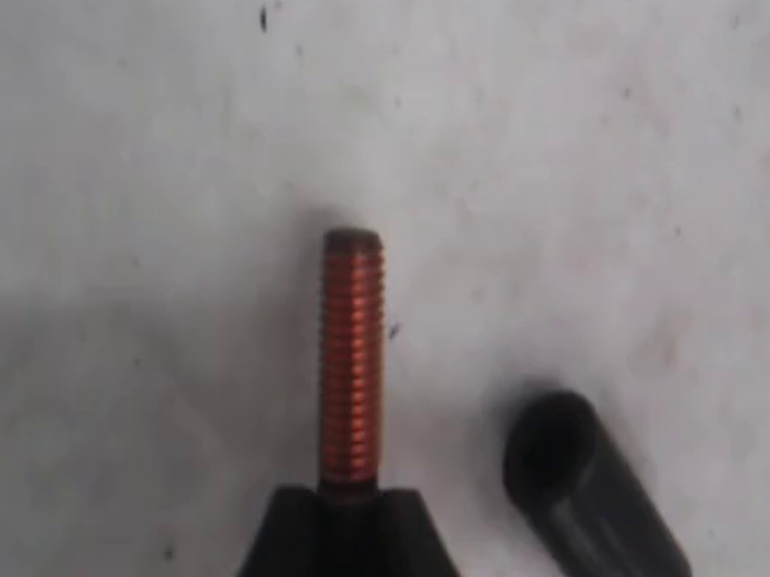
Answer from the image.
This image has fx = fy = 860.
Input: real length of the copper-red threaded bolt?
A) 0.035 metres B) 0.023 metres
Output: A
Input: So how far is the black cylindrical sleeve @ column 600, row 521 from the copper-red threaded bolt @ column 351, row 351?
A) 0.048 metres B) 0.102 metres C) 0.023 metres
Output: A
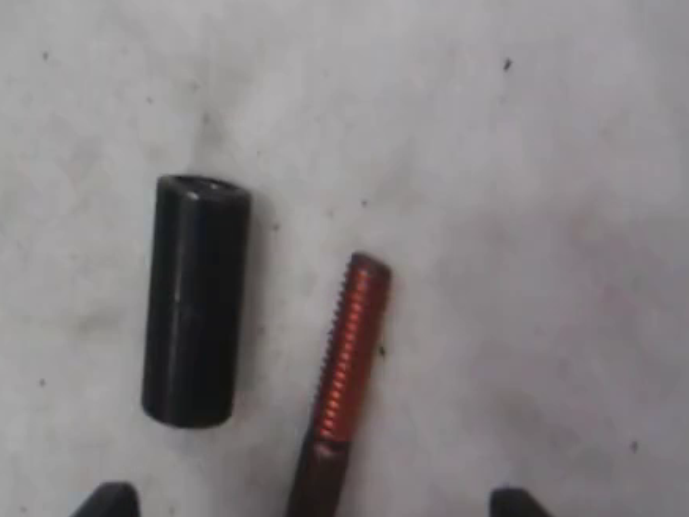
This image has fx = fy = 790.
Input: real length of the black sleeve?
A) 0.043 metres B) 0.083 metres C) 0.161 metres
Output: A
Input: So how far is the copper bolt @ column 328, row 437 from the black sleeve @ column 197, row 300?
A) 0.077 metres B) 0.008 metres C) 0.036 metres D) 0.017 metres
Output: C
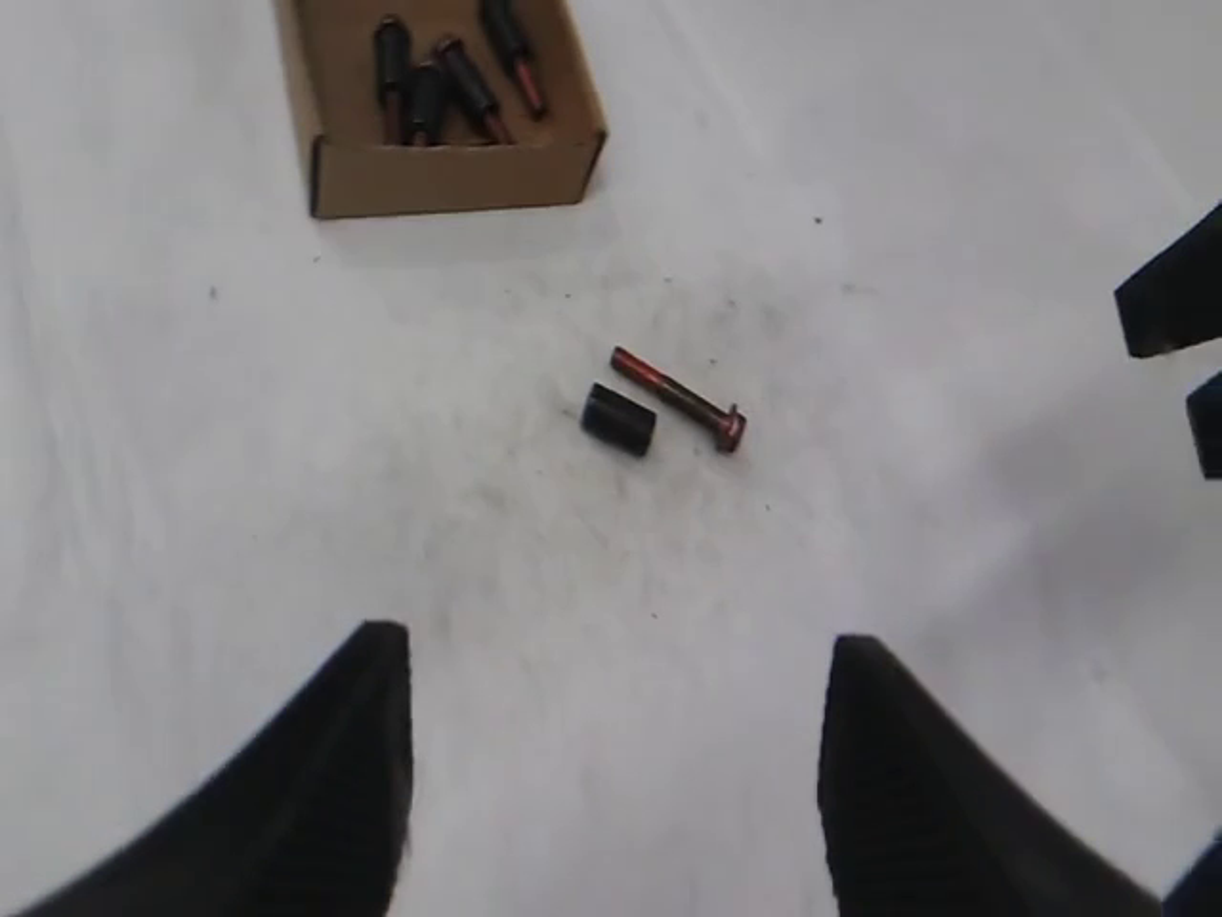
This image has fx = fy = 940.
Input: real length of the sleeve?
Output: 0.028 metres.
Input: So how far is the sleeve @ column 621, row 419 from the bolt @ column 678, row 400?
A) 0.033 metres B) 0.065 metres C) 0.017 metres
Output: A
